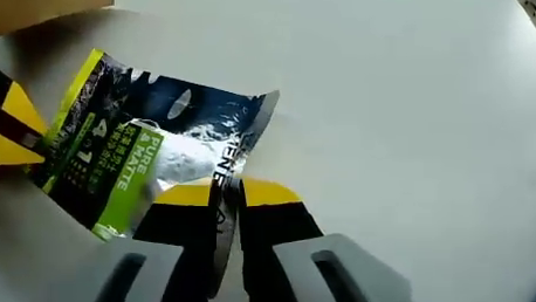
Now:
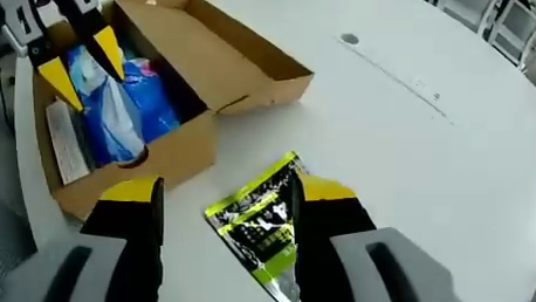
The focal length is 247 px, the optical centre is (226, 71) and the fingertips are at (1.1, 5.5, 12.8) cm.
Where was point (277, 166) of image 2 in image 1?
[85, 74]
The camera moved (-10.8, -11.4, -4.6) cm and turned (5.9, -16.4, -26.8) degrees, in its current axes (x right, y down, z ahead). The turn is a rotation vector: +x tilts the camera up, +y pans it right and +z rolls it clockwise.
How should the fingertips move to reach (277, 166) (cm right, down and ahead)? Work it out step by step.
Match in image 1: (85, 74)
Lens distortion: too large to triangulate
Estimated depth ≈ 24.9 cm
Right of the camera ≈ 5.5 cm
Down from the camera ≈ 10.3 cm
From the fingertips = (right, down, depth) - fingertips = (5.5, 10.3, 24.9) - (1.1, 5.5, 12.8) = (4.4, 4.8, 12.1) cm
Between the fingers? no
